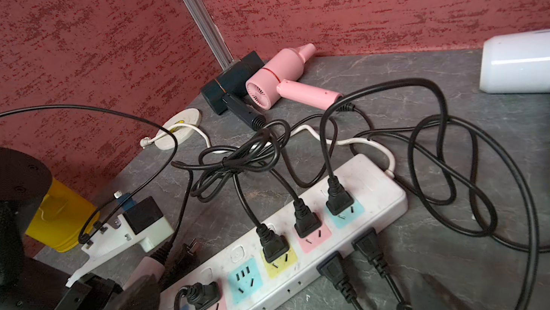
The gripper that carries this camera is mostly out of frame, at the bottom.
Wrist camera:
Q: How far is the blue-green socket seen at [245, 280] in front of your fingers, counting only the gripper's forward direction? Use a full sentence.
A: The approach depth from the fingertips to the blue-green socket seen at [245, 280] is about 0.116 m.
Q: Left or right: where is the blue-green socket seen at [245, 280] relative to the jaws? Use a full sentence.
A: To bring the tool in line with the blue-green socket seen at [245, 280], nudge it left.
